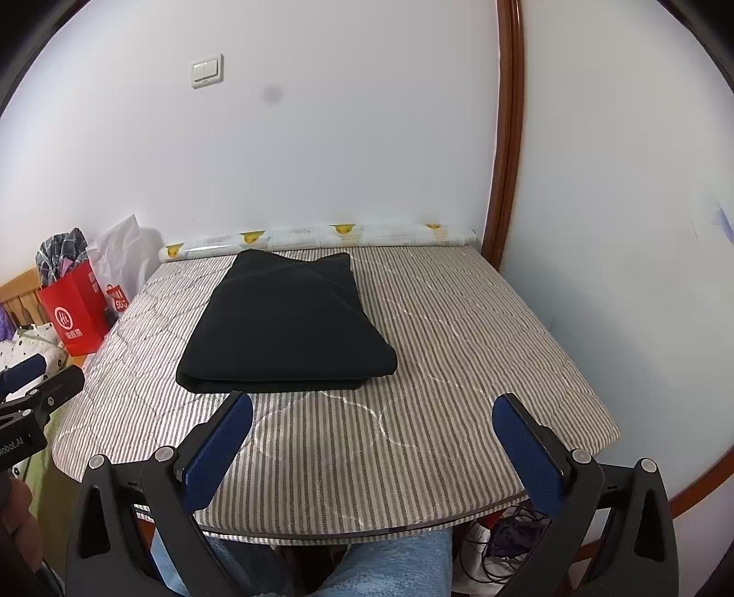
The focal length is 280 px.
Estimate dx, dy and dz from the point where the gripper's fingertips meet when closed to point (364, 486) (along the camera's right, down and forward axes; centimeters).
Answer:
(-0.9, 14.3, 11.6)

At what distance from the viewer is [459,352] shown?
413mm

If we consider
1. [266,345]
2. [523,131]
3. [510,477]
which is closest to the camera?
[510,477]

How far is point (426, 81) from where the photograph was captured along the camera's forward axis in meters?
0.551

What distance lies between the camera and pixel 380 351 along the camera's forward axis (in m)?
0.333

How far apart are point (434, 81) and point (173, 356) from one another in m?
0.842

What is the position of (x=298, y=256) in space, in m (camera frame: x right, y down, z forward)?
(-0.178, -0.124, 0.669)

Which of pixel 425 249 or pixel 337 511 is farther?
pixel 425 249

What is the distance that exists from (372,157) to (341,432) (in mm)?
642

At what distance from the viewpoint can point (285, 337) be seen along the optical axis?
344 millimetres

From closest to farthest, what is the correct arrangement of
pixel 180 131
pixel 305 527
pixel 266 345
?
pixel 305 527
pixel 266 345
pixel 180 131

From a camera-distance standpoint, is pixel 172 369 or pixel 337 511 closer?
pixel 337 511

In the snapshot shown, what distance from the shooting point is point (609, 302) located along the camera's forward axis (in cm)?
45.5

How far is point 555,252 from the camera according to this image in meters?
0.612

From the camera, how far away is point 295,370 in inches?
11.92

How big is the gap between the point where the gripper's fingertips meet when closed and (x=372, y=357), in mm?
197

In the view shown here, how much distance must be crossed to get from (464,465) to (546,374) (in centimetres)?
21.0

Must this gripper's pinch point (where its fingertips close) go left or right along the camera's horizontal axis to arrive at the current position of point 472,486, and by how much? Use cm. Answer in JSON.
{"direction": "right", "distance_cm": 10.4}

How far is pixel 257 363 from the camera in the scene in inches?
11.97

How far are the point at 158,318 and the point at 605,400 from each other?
0.971m

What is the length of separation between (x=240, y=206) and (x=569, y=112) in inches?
35.07

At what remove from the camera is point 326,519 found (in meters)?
0.212

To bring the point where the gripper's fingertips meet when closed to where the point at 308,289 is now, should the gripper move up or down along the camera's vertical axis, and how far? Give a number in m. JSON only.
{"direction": "up", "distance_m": 0.066}

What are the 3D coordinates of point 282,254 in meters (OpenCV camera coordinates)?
(-0.224, -0.135, 0.680)

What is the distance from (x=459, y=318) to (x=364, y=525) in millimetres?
371

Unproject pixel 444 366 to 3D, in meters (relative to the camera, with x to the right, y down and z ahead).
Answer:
(0.103, 0.083, 0.391)

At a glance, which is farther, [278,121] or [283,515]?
[278,121]
